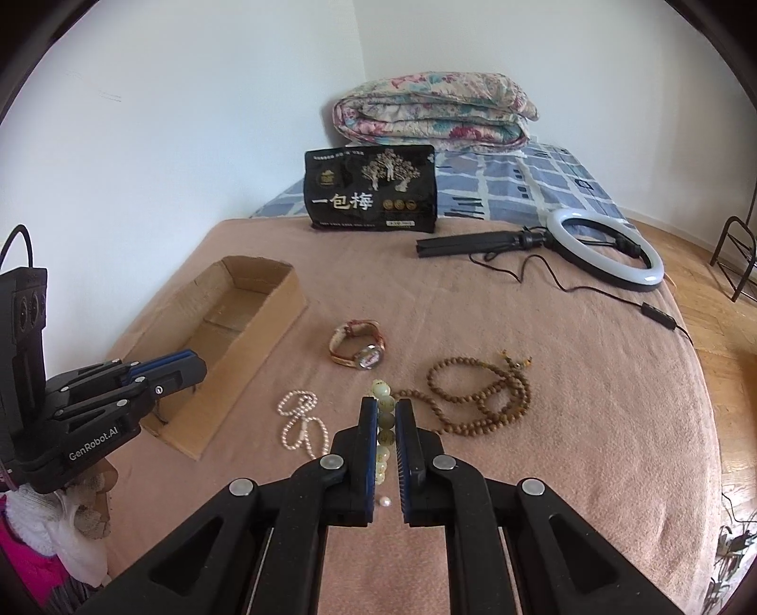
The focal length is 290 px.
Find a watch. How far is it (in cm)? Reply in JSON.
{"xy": [369, 357], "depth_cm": 30.0}
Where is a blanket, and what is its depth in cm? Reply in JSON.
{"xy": [463, 111], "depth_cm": 77.8}
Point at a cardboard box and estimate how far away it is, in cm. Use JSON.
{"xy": [240, 306], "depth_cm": 40.0}
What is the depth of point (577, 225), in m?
0.467
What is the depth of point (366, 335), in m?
0.337
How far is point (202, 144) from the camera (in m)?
0.501
